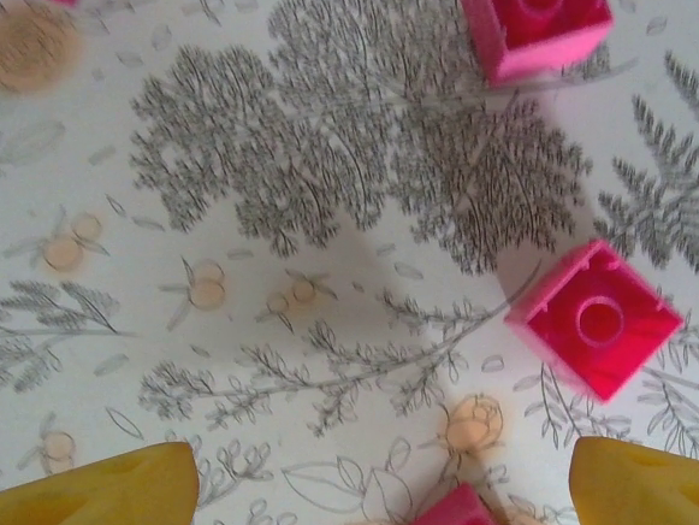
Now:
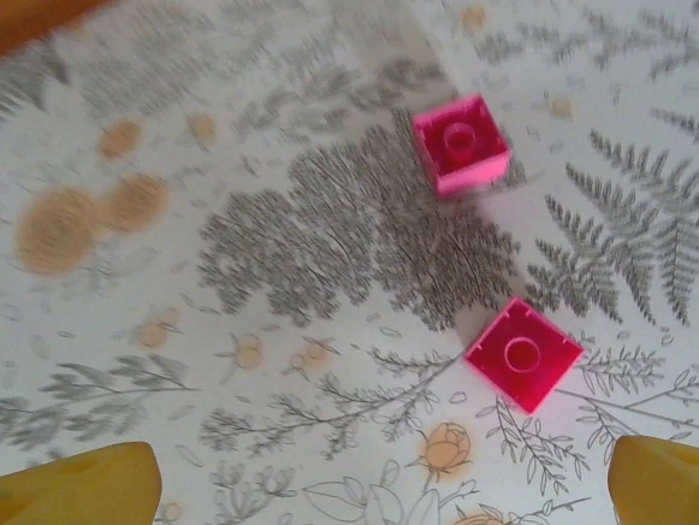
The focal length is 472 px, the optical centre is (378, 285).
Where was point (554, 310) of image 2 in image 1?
[626, 256]
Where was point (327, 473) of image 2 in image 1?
[315, 453]
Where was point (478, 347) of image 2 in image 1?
[543, 307]
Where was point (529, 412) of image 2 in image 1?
[602, 396]
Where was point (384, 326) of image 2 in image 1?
[400, 263]
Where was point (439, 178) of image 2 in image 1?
[506, 53]
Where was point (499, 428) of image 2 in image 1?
[542, 404]
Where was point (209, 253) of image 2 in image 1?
[148, 138]
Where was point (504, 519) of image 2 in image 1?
[537, 514]
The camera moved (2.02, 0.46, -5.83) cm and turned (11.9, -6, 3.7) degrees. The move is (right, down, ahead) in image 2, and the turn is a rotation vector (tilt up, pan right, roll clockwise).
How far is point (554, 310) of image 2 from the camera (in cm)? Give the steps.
Same point in image 1: (626, 256)
Lens distortion: small
Corrected for the turn = (626, 256) rotated by (-11.9, 6, -3.7) degrees = (695, 337)
Disparity in x = 695 - 554 = 141 px
Pixels from centre = 695 - 378 = 317 px
Depth = (focal length * move right - pixels from centre * move ahead) / disparity = (472 * 2.02 - 317 * (-5.83)) / 141 = (953.44 - (-1848.11)) / 141 = 2801.55 / 141 = 19.9 cm
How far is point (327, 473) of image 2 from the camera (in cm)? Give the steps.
Same point in image 1: (315, 453)
Lens distortion: small
Corrected for the turn = (315, 453) rotated by (-11.9, 6, -3.7) degrees = (376, 575)
Disparity in y = 575 - 473 = 102 px
Pixels from centre = 575 - 285 = 290 px
Depth = (focal length * move down - pixels from centre * move ahead) / disparity = (472 * 0.46 - 290 * (-5.83)) / 102 = (217.12 - (-1690.7)) / 102 = 1907.82 / 102 = 18.7 cm
